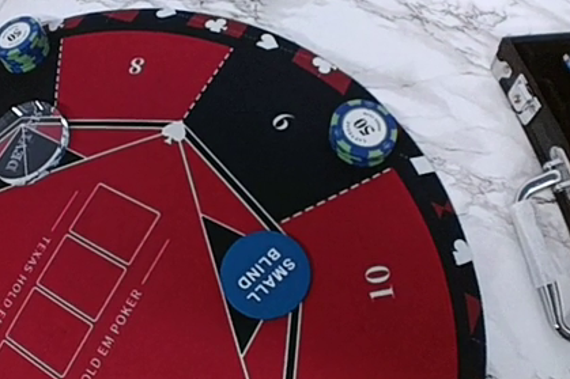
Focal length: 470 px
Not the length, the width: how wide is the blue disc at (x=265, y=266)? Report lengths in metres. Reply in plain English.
The physical width of the blue disc at (x=265, y=266) comes out to 0.048 m.

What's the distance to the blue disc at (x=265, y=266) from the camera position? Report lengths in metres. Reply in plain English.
In camera coordinates, the blue disc at (x=265, y=266) has a depth of 0.250 m.

